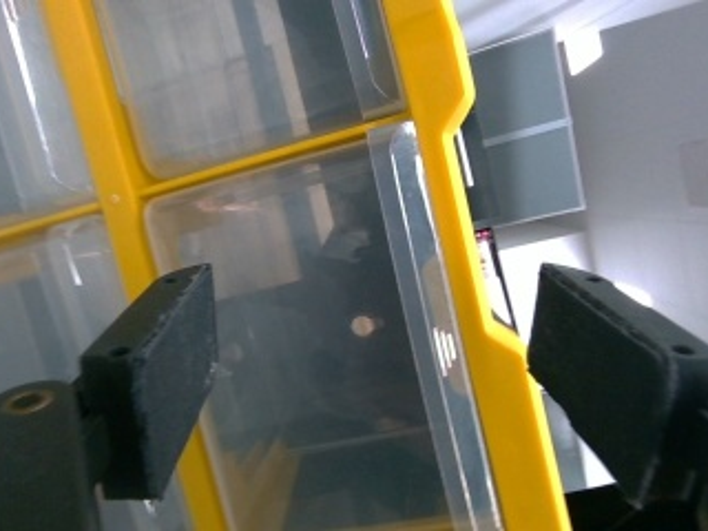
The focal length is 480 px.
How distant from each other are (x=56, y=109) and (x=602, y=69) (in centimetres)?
256.6

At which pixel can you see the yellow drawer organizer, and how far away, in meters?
[441,167], 0.125 meters

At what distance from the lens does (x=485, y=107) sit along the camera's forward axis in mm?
1836

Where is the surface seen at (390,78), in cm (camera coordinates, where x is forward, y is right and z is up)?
(12.6, 0.9, 4.9)

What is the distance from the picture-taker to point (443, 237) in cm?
12.7

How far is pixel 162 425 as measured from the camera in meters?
0.074

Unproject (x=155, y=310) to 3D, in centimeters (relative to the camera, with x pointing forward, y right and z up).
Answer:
(8.0, -3.3, -0.8)

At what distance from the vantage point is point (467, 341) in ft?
0.424

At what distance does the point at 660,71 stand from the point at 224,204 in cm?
236.6

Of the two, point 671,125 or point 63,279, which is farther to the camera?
point 671,125

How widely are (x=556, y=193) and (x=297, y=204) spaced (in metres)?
1.903

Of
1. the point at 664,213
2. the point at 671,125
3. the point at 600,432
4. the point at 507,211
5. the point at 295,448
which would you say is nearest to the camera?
the point at 600,432

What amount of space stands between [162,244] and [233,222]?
0.077ft

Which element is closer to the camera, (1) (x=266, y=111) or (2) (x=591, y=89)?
(1) (x=266, y=111)

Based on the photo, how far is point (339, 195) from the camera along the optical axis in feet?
0.451

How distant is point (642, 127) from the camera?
214.6cm

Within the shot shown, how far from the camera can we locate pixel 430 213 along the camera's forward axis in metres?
0.127

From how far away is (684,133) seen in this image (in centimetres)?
198.3
